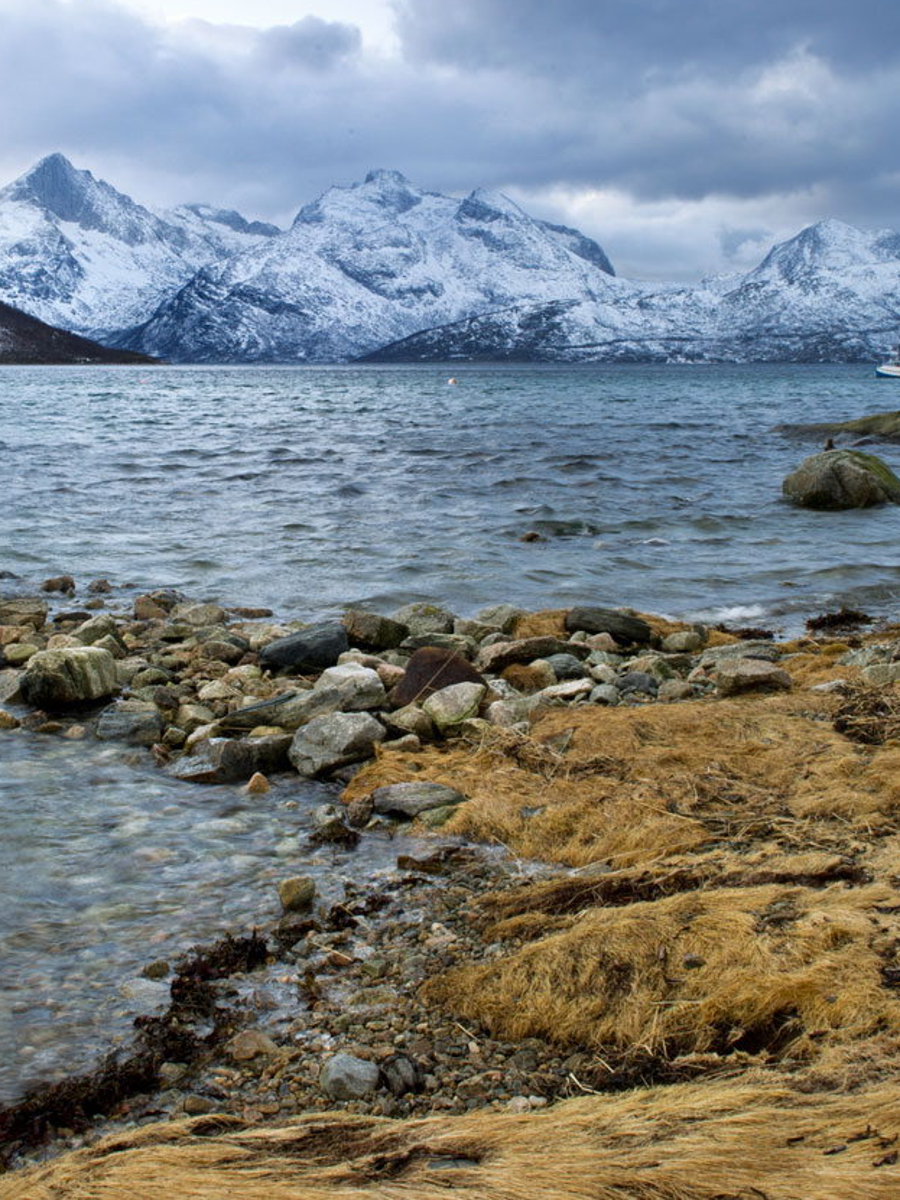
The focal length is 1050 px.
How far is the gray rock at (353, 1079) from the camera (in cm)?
403.9
